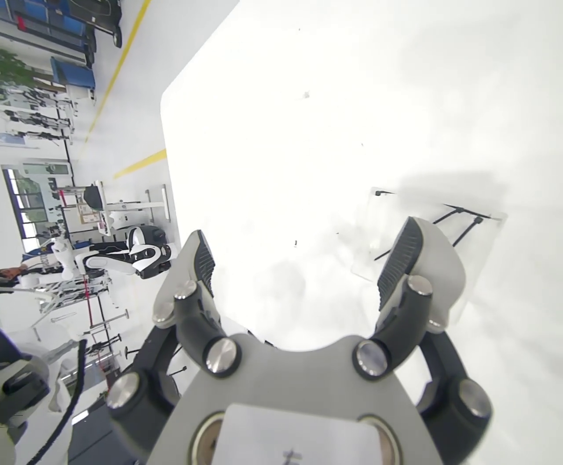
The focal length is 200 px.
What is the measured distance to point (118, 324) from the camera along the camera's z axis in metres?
4.87

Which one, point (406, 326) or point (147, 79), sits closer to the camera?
point (406, 326)

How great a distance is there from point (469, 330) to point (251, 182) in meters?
0.33

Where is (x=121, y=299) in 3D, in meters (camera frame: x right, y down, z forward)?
(-3.995, 1.836, 4.437)

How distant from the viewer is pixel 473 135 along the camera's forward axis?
159mm

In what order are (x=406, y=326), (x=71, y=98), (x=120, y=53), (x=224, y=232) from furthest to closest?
1. (x=71, y=98)
2. (x=120, y=53)
3. (x=224, y=232)
4. (x=406, y=326)

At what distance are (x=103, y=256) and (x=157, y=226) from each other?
670 mm

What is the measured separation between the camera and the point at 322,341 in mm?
297

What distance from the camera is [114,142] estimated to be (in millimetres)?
3441

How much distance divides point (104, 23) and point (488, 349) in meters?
4.36

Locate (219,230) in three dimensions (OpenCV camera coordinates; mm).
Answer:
(-178, 30, 439)

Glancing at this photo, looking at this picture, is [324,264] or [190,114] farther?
[190,114]

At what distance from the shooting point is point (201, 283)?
8.5 centimetres

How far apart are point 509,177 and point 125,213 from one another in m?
3.87

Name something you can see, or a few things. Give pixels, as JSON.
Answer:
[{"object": "black zip tie", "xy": [460, 210]}, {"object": "clear plate", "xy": [484, 252]}]

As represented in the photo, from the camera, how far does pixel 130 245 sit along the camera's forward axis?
250.1 centimetres

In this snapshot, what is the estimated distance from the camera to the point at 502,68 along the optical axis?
0.14m

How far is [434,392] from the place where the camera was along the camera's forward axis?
6.5cm
